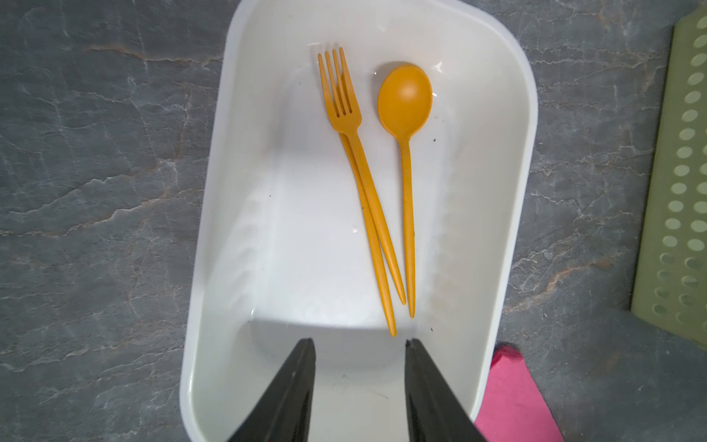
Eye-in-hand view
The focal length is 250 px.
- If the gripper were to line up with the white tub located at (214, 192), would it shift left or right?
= left
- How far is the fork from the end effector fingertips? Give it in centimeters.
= 14.7
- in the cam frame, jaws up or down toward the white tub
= up
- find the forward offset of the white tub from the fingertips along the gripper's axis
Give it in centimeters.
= 4.3
